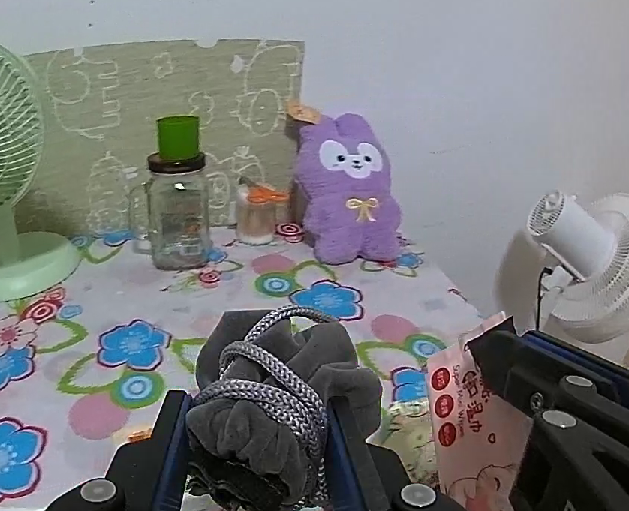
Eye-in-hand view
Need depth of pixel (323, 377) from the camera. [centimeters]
11.4 cm
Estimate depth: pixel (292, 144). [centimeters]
68.6 cm
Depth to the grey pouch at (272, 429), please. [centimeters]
9.7 cm
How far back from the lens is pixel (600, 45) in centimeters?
74.3 cm
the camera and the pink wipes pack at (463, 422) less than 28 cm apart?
yep
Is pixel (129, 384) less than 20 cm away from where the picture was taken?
nope
